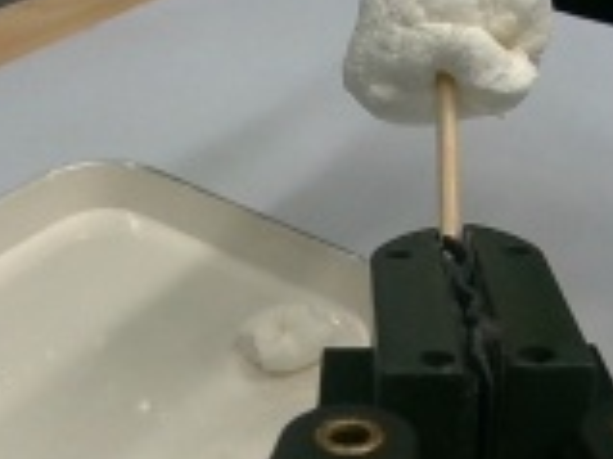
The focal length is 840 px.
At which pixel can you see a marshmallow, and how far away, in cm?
[449,44], 16.8 cm

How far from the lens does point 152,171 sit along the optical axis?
329 millimetres

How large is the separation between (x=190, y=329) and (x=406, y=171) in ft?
0.445

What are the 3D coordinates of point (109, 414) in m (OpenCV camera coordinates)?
(-0.058, 0.055, 0.252)

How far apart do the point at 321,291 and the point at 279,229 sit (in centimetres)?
2.7

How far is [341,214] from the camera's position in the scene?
0.343 m

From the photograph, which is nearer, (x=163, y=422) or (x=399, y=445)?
(x=399, y=445)

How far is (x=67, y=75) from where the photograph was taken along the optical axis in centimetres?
43.3

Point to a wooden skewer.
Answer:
(441, 140)

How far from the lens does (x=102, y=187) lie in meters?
0.334

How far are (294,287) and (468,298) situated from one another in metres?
0.205

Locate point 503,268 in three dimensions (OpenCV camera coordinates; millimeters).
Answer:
(24, 5, 99)

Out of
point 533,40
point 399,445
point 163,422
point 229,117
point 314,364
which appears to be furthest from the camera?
point 229,117

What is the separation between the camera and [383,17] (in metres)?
0.174

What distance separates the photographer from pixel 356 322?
28.7cm

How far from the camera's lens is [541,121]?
16.35 inches

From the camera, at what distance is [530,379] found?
0.253 ft

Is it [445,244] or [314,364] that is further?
[314,364]
